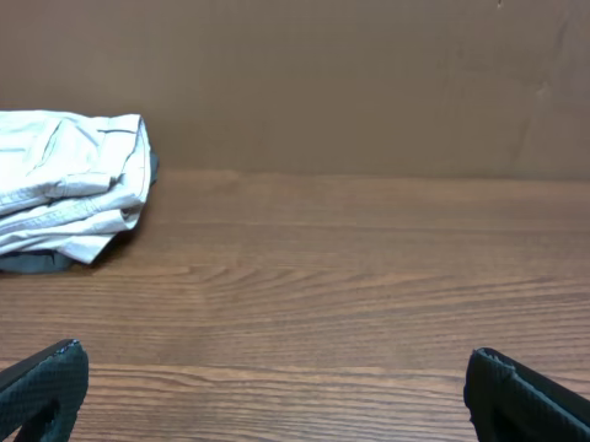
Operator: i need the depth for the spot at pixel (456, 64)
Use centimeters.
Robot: 55.1 cm.
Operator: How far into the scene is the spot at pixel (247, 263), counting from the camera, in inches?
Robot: 16.1 in.
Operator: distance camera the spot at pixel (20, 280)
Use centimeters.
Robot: 36.2 cm.
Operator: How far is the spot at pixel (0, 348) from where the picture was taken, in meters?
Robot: 0.294 m.
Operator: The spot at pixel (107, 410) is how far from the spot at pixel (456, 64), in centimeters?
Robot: 56.6 cm.
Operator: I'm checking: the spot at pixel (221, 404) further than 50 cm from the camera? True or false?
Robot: False.
